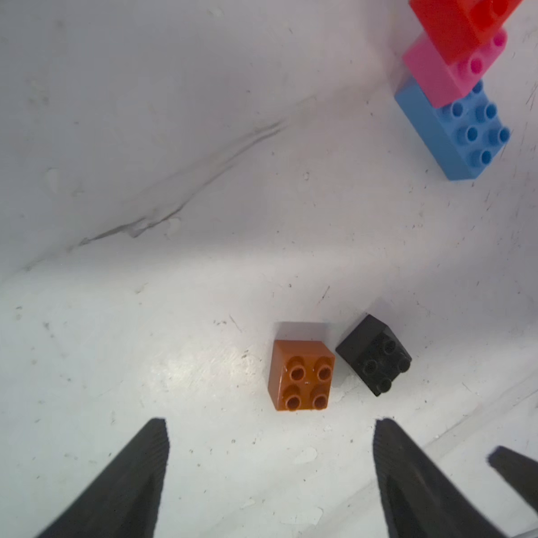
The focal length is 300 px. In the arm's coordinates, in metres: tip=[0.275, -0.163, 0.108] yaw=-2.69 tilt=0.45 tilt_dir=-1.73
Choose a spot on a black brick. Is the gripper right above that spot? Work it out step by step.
Black brick: at (375, 356)
Going straight down, the gripper lands at: (236, 343)
Gap right in the image ≈ 0.079 m
Gap up in the image ≈ -0.009 m
Image right, in the arm's axes = (cos(yaw), sin(yaw)) = (cos(-2.69), sin(-2.69)) = (-0.900, -0.436)
Image up, in the arm's axes = (-sin(yaw), cos(yaw)) = (0.436, -0.900)
Move = gap right × image right + gap up × image up = 0.079 × (-0.900, -0.436) + (-0.009) × (0.436, -0.900) = (-0.075, -0.026) m
Target = tip + move = (0.275, -0.163) + (-0.075, -0.026) = (0.200, -0.189) m
Length of the move = √((-0.075)² + (-0.026)²) = 0.079 m
Lined up (within 0.02 m)? 0.079 ≥ 0.02, so no
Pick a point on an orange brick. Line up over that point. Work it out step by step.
Orange brick: at (300, 374)
Going straight down, the gripper lands at: (236, 343)
Gap right in the image ≈ 0.032 m
Gap up in the image ≈ -0.014 m
Image right, in the arm's axes = (cos(yaw), sin(yaw)) = (cos(-2.69), sin(-2.69)) = (-0.900, -0.436)
Image up, in the arm's axes = (-sin(yaw), cos(yaw)) = (0.436, -0.900)
Move = gap right × image right + gap up × image up = 0.032 × (-0.900, -0.436) + (-0.014) × (0.436, -0.900) = (-0.035, -0.001) m
Target = tip + move = (0.275, -0.163) + (-0.035, -0.001) = (0.240, -0.164) m
Length of the move = √((-0.035)² + (-0.001)²) = 0.035 m
Already lined up (within 0.02 m)? 0.035 ≥ 0.02, so no
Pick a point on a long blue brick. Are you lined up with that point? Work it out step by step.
Long blue brick: at (466, 136)
Going straight down, the gripper lands at: (236, 343)
Gap right in the image ≈ 0.121 m
Gap up in the image ≈ 0.108 m
Image right, in the arm's axes = (cos(yaw), sin(yaw)) = (cos(-2.69), sin(-2.69)) = (-0.900, -0.436)
Image up, in the arm's axes = (-sin(yaw), cos(yaw)) = (0.436, -0.900)
Move = gap right × image right + gap up × image up = 0.121 × (-0.900, -0.436) + 0.108 × (0.436, -0.900) = (-0.062, -0.150) m
Target = tip + move = (0.275, -0.163) + (-0.062, -0.150) = (0.213, -0.313) m
Length of the move = √((-0.062)² + (-0.150)²) = 0.162 m
Lined up (within 0.02 m)? 0.162 ≥ 0.02, so no
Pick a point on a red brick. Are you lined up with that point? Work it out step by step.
Red brick: at (457, 22)
Going straight down, the gripper lands at: (236, 343)
Gap right in the image ≈ 0.081 m
Gap up in the image ≈ 0.137 m
Image right, in the arm's axes = (cos(yaw), sin(yaw)) = (cos(-2.69), sin(-2.69)) = (-0.900, -0.436)
Image up, in the arm's axes = (-sin(yaw), cos(yaw)) = (0.436, -0.900)
Move = gap right × image right + gap up × image up = 0.081 × (-0.900, -0.436) + 0.137 × (0.436, -0.900) = (-0.013, -0.159) m
Target = tip + move = (0.275, -0.163) + (-0.013, -0.159) = (0.262, -0.322) m
Length of the move = √((-0.013)² + (-0.159)²) = 0.160 m
Lined up (within 0.02 m)? 0.160 ≥ 0.02, so no
